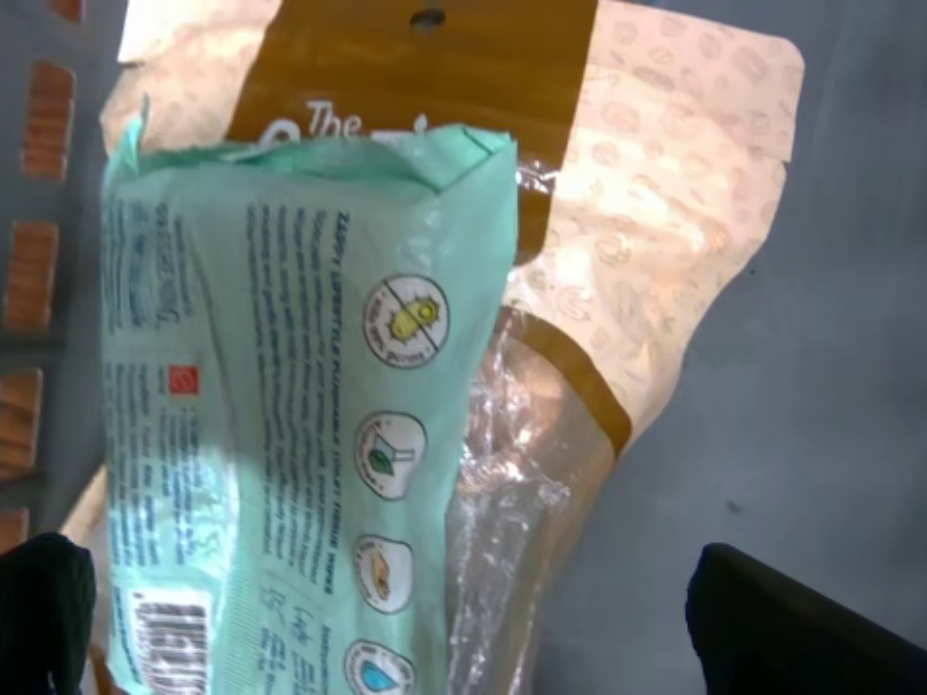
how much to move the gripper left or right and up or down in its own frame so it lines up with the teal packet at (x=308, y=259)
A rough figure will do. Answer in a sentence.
To line the gripper up with the teal packet at (x=308, y=259) in its own frame, it should move 1 centimetre left and 4 centimetres up.
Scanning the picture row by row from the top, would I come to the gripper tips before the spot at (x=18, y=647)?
Yes.
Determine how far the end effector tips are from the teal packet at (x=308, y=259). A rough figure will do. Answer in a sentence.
The teal packet at (x=308, y=259) sits 5 centimetres from the gripper's fingertips.
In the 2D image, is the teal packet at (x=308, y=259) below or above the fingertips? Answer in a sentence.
The teal packet at (x=308, y=259) appears above the fingertips in the 2D image.
